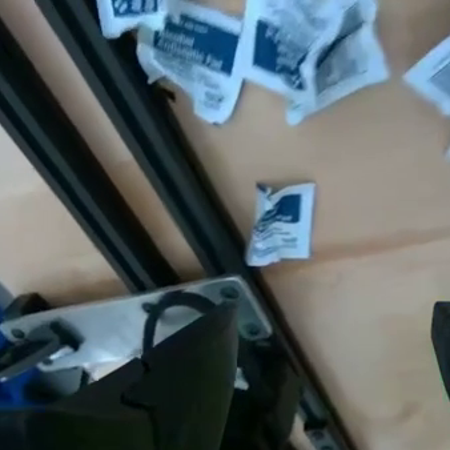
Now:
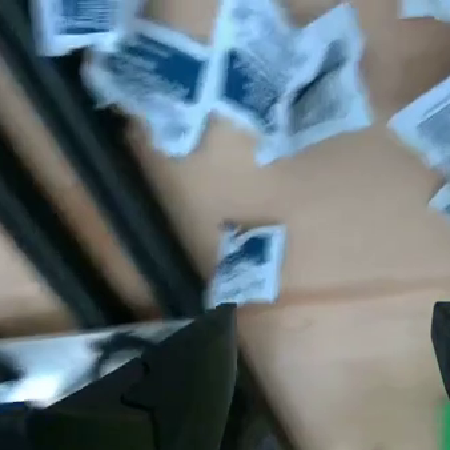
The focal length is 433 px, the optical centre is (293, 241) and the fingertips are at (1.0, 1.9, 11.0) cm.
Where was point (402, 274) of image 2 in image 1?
[425, 224]
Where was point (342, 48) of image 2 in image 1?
[360, 11]
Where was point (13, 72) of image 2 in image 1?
[76, 56]
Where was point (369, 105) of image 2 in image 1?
[386, 61]
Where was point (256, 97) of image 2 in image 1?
[286, 60]
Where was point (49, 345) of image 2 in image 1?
[106, 309]
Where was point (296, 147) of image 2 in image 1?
[322, 105]
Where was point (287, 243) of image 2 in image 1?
[316, 200]
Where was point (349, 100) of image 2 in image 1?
[368, 58]
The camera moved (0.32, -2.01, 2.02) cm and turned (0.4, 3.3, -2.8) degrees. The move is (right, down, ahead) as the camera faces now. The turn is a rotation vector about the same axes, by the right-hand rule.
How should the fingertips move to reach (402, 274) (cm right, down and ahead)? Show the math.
In image 1: (425, 224)
Lens distortion: small
Corrected for the turn = (425, 224) rotated by (-0.4, -3.3, 2.8) degrees = (399, 233)
Shift in y = 233 - 274 = -41 px
Pixels from centre = 233 - 241 = -8 px
Depth = (focal length × move down - pixels from centre × move ahead) / shift = (433 × (-2.01) - (-8) × 2.02) / (-41) = (-870.33 - (-16.16)) / (-41) = -854.17 / (-41) = 20.8 cm
Right of the camera = (x - centre x) × depth / focal length = (402 - 293) × 20.8 / 433 = 5.2 cm
Down from the camera = (y - centre y) × depth / focal length = (274 - 241) × 20.8 / 433 = 1.6 cm
From the fingertips = (right, down, depth) - fingertips = (5.2, 1.6, 20.8) - (1.0, 1.9, 11.0) = (4.2, -0.3, 9.8) cm
If I closed now, would that point be between the fingertips? no
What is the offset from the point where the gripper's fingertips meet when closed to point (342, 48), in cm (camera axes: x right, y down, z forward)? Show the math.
In image 1: (360, 11)
Lens distortion: small
Corrected for the turn = (360, 11) rotated by (-0.4, -3.3, 2.8) degrees = (345, 20)
Shift in y = 20 - 48 = -28 px
Pixels from centre = 20 - 241 = -221 px
Depth = (focal length × move down - pixels from centre × move ahead) / shift = (433 × (-2.01) - (-221) × 2.02) / (-28) = (-870.33 - (-446.42)) / (-28) = -423.91 / (-28) = 15.1 cm
Right of the camera = (x - centre x) × depth / focal length = (342 - 293) × 15.1 / 433 = 1.7 cm
Down from the camera = (y - centre y) × depth / focal length = (48 - 241) × 15.1 / 433 = -6.7 cm
From the fingertips = (right, down, depth) - fingertips = (1.7, -6.7, 15.1) - (1.0, 1.9, 11.0) = (0.7, -8.6, 4.1) cm
If I closed now, would that point be between the fingertips? no
